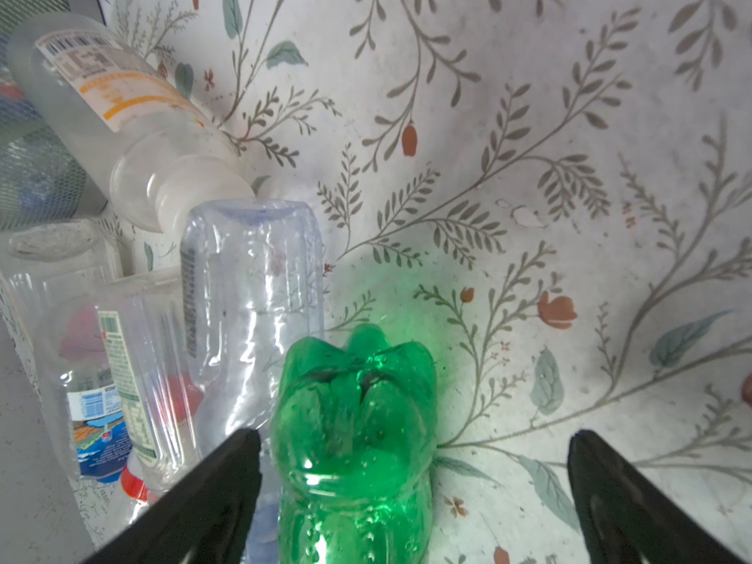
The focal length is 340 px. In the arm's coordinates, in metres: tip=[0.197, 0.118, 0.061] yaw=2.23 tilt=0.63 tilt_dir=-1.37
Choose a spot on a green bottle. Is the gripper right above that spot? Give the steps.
Green bottle: pixel (354, 396)
Where the gripper would land: (481, 368)
Offset right in the picture ≈ -0.026 m
Offset up in the picture ≈ 0.004 m
Picture right, in the arm's axes = (cos(yaw), sin(yaw)) = (cos(2.23), sin(2.23)) = (-0.612, 0.790)
Picture up, in the arm's axes = (-sin(yaw), cos(yaw)) = (-0.790, -0.612)
Move = offset right * picture right + offset up * picture up = -0.026 * (-0.612, 0.790) + 0.004 * (-0.790, -0.612) = (0.013, -0.023) m
Target = tip + move = (0.197, 0.118) + (0.013, -0.023) = (0.210, 0.095) m
Length of the move = sqrt(0.013^2 + (-0.023)^2) = 0.026 m
Lined up (within 0.02 m)? 0.026 >= 0.02, so no
